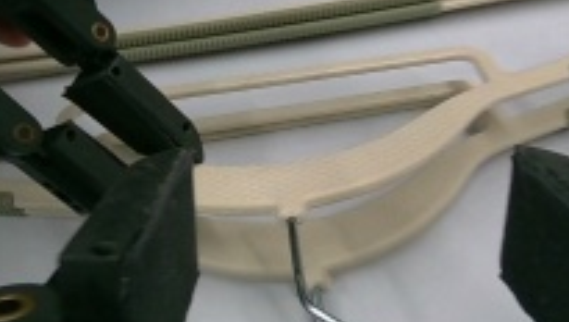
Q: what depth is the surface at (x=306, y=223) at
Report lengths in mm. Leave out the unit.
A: 205
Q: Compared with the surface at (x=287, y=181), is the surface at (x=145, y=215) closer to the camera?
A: Yes
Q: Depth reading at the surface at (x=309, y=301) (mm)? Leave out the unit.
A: 187
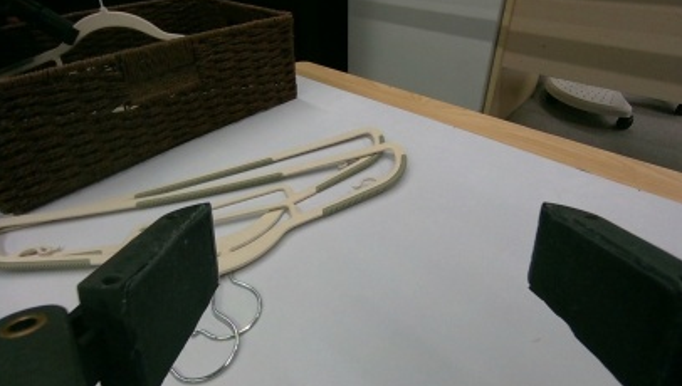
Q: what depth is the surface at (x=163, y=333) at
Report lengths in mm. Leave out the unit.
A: 71
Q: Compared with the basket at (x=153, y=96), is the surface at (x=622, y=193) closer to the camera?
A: Yes
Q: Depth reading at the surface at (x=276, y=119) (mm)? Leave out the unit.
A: 499
